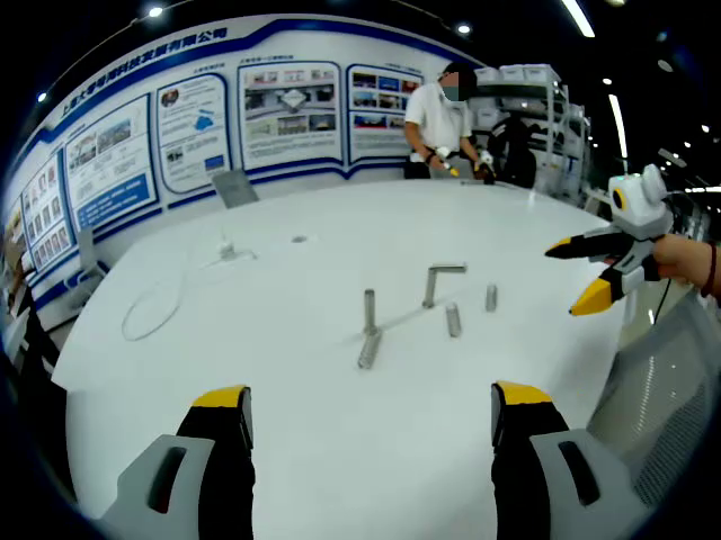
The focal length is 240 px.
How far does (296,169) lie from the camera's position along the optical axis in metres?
2.016

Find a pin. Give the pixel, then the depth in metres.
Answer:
(370, 313), 0.260 metres

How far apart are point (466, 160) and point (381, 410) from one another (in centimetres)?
176.0

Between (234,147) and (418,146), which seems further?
(234,147)

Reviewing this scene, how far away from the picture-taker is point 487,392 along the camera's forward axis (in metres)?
0.197

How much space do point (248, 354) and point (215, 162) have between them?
2.083m

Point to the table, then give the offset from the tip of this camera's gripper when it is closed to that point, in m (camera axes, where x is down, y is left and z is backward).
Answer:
(438, 225), offset (-0.193, -0.187, -0.491)

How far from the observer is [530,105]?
7.460 ft

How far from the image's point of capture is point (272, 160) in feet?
6.082

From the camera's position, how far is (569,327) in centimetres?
25.3

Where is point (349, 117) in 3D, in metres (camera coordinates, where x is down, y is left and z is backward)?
(-1.561, 0.171, -1.974)

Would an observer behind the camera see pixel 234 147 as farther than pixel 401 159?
No

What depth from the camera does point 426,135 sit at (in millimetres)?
1361

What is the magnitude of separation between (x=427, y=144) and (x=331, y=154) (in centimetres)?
107.4

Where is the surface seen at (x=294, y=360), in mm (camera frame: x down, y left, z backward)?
(94, 80, -244)

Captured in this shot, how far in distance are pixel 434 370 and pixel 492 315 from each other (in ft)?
0.431

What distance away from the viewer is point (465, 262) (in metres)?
0.428

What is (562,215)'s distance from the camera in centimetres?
82.4

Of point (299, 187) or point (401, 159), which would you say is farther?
point (401, 159)
